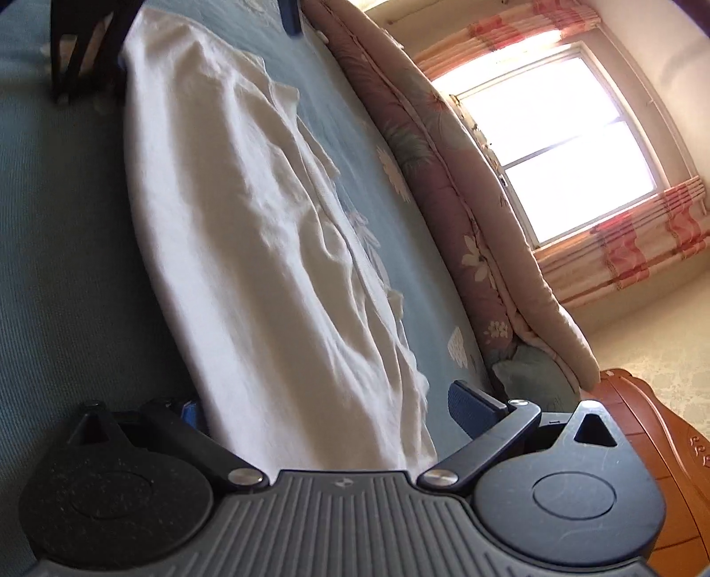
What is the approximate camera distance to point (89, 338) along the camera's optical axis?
9.5 centimetres

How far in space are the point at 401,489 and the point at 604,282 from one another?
8.170 feet

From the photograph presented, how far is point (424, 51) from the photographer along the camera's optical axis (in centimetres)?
194.6

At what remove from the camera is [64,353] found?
0.084 meters

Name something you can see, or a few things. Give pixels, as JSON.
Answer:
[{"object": "bright window", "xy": [554, 142]}]

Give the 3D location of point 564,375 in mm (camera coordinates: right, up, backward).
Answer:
(560, -178, -692)

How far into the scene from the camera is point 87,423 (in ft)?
0.217

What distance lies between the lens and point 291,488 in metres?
0.054

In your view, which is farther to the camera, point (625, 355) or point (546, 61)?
point (546, 61)

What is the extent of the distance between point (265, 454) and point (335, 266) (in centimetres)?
14.1

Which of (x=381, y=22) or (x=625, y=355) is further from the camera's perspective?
(x=381, y=22)

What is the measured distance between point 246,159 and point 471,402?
195 mm

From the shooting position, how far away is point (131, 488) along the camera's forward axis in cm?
4.6

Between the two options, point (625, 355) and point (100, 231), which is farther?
point (625, 355)

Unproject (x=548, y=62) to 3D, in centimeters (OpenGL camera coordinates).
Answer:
(167.2, 198.1, -175.0)

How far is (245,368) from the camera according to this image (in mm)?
146

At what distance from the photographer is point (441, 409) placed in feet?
1.212

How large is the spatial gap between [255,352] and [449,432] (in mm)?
298
